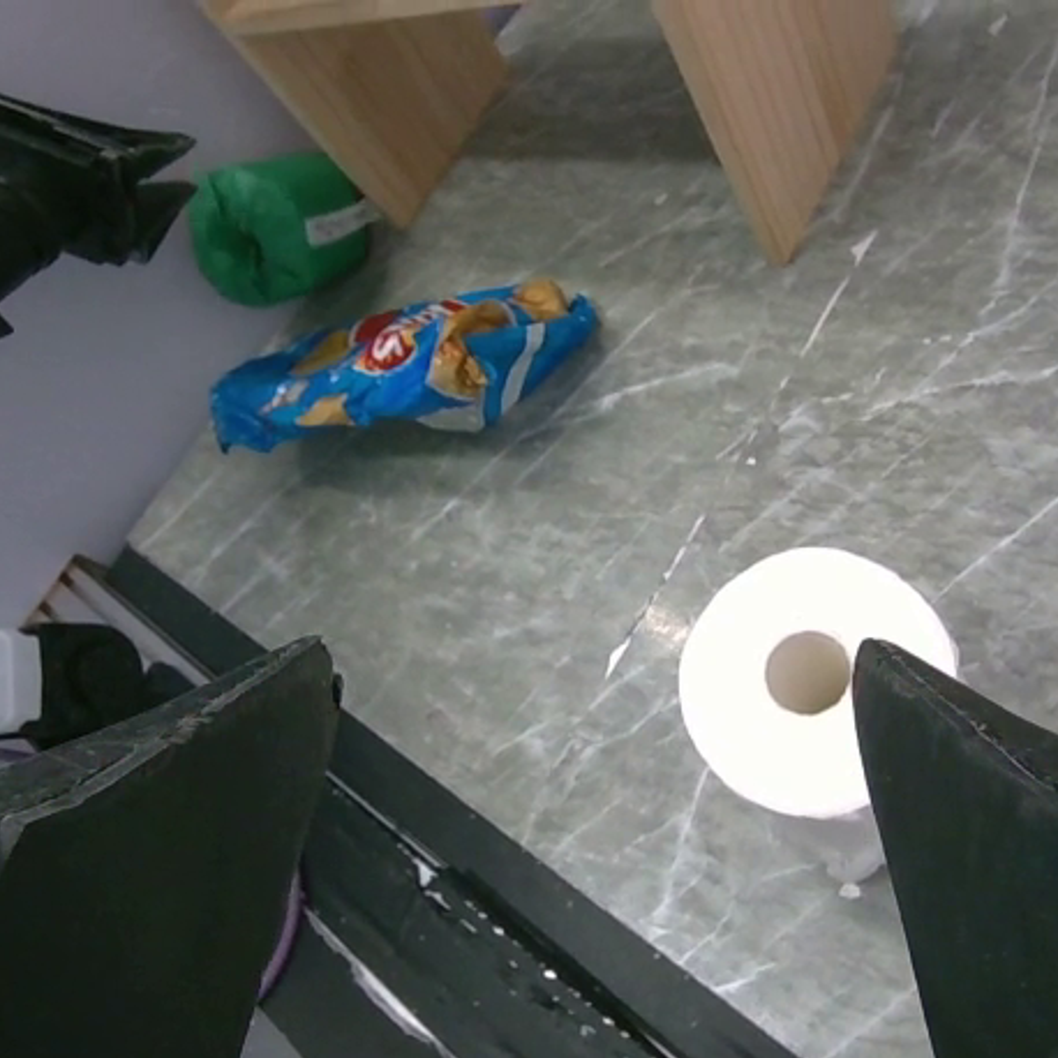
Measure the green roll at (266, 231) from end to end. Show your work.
Real size ≈ 15.0 cm
Edge pixels: (196, 245), (373, 212)
Size in pixels = sqrt((373 - 196)^2 + (245 - 212)^2) = 180 px
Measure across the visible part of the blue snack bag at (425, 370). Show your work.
Real size ≈ 28.3 cm
Edge pixels: (214, 413), (585, 339)
Size in pixels = sqrt((585 - 214)^2 + (413 - 339)^2) = 378 px
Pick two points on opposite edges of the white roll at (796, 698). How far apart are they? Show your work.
Real size ≈ 10.7 cm
Edge pixels: (742, 796), (873, 562)
Size in pixels = sqrt((873 - 742)^2 + (796 - 562)^2) = 268 px
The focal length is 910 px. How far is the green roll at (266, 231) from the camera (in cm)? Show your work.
Distance from the camera = focal length * real size / size in pixels = 910 * 15.0 / 180 = 75.8 cm
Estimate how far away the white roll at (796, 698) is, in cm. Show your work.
Distance from the camera = focal length * real size / size in pixels = 910 * 10.7 / 268 = 36.3 cm
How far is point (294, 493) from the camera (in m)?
0.72
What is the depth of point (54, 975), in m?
0.08
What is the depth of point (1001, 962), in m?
0.09
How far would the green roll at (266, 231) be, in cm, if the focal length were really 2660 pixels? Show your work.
Distance from the camera = focal length * real size / size in pixels = 2660 * 15.0 / 180 = 221.7 cm
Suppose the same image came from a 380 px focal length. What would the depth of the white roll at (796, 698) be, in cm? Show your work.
Distance from the camera = focal length * real size / size in pixels = 380 * 10.7 / 268 = 15.2 cm
